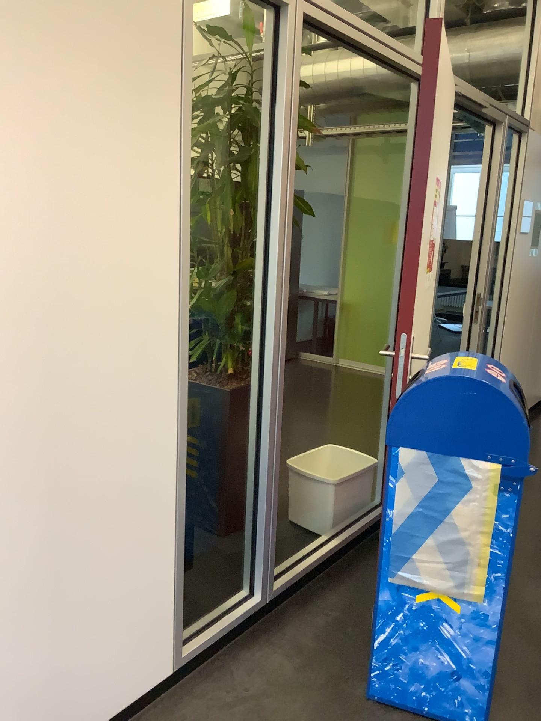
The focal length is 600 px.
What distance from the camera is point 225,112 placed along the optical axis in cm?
257

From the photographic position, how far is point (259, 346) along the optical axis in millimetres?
2082

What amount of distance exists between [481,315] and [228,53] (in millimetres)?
2496

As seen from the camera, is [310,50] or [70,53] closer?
[70,53]

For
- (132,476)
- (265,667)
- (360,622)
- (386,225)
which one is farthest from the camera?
(386,225)

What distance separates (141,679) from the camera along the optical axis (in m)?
1.77

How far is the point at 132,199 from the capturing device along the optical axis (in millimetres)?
1470

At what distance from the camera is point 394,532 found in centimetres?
176

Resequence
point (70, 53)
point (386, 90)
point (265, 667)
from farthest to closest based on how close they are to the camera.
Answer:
point (386, 90) > point (265, 667) > point (70, 53)

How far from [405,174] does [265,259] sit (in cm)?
53

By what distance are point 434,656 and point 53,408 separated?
1323mm

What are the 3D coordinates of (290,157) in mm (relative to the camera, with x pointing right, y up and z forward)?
(66, 622, 1919)

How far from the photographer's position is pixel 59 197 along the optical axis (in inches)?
51.5

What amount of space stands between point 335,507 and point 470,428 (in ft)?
4.63

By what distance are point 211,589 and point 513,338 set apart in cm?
270

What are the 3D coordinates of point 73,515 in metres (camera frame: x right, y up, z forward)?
(-0.48, -0.40, 1.48)

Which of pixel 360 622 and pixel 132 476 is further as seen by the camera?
pixel 360 622

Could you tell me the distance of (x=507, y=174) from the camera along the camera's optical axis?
388cm

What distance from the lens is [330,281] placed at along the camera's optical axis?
2824 mm

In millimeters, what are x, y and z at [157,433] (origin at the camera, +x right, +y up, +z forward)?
(-311, -226, 1673)

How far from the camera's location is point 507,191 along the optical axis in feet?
12.8

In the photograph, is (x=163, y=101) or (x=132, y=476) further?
(x=132, y=476)

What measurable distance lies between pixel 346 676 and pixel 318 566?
1.87 feet
